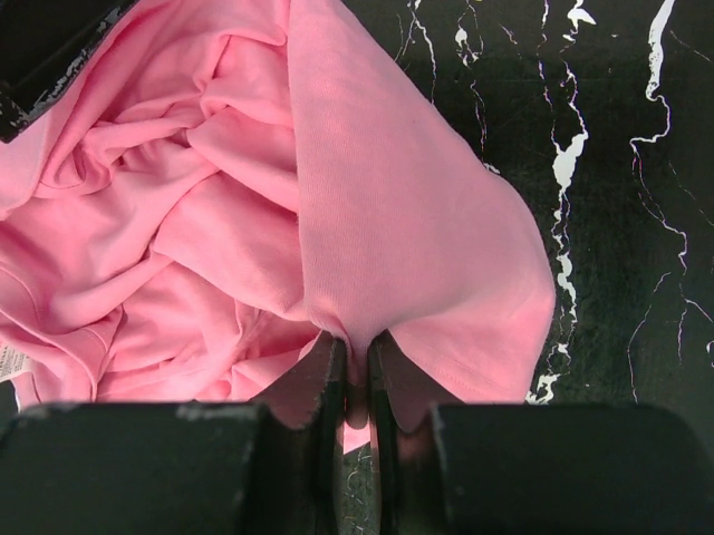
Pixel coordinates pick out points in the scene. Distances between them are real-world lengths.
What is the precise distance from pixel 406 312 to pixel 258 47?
17.1cm

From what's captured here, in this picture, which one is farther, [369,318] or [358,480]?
[358,480]

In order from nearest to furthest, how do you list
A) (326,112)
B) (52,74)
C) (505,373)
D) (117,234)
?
1. (52,74)
2. (326,112)
3. (505,373)
4. (117,234)

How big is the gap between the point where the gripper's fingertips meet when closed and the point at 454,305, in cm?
4.2

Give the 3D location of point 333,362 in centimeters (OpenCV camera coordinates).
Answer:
(-0.7, 2.2, 10.4)

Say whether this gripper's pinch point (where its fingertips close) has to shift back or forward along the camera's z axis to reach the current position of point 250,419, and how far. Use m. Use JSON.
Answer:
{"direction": "back", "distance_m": 0.110}

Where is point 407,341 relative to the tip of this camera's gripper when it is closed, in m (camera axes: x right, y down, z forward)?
(0.019, 0.007, 0.014)

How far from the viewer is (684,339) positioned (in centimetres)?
22.1

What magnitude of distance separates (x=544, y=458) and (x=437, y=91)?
0.228 metres

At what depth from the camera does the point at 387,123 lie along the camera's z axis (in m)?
0.170

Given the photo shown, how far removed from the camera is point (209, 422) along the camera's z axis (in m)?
0.034

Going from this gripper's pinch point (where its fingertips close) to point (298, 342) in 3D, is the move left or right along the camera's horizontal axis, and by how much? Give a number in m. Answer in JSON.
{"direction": "left", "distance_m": 0.035}

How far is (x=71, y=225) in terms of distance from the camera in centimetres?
26.5

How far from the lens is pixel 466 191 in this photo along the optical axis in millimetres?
181

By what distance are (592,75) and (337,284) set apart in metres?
0.178

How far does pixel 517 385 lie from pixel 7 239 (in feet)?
0.984

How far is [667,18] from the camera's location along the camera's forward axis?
20.5cm

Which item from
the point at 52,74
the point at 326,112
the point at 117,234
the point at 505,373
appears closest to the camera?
the point at 52,74

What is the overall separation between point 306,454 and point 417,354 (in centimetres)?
11.5

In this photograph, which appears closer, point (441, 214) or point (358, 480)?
point (441, 214)

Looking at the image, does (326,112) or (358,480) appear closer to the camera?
(326,112)

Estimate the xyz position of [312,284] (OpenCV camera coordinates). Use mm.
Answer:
(-15, 4, 135)

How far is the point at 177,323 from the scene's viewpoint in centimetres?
26.6

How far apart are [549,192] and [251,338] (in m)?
0.180

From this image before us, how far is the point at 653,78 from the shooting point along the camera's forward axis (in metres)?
0.209

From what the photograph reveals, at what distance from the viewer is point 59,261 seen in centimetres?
27.1

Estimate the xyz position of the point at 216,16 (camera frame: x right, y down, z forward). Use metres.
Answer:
(-0.078, -0.139, 0.235)
